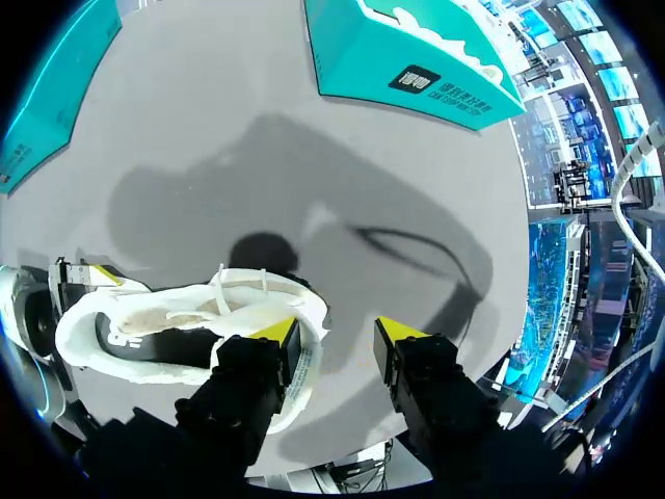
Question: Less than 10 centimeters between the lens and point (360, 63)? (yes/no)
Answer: No

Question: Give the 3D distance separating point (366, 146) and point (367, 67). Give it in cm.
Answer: 10.8 centimeters

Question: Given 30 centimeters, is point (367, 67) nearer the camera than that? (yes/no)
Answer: Yes

